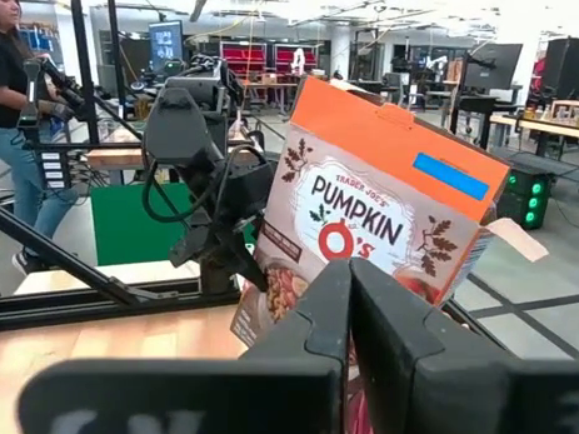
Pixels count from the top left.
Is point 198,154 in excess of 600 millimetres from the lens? no
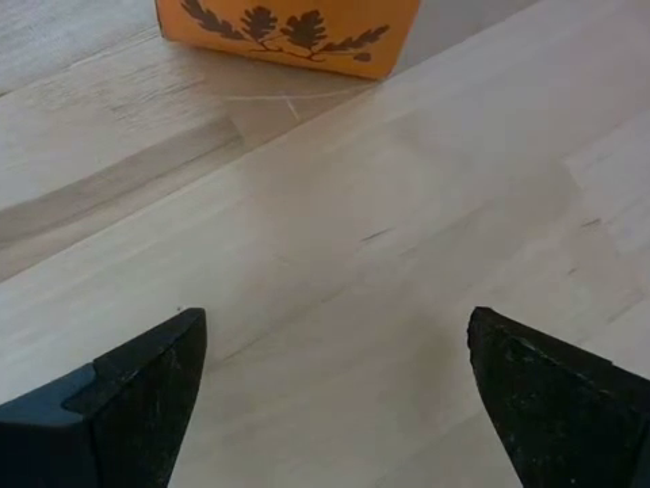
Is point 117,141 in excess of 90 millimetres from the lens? yes
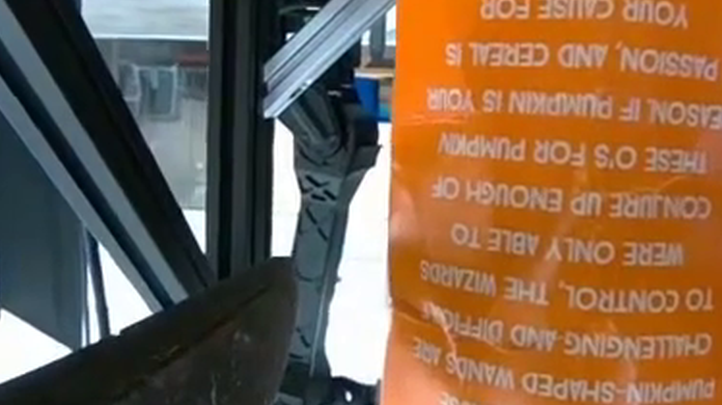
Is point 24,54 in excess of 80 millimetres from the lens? yes
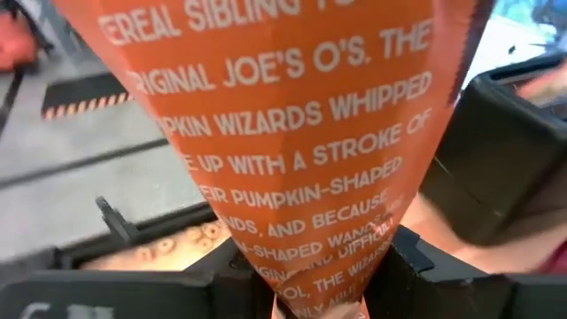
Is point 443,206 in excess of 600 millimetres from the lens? no
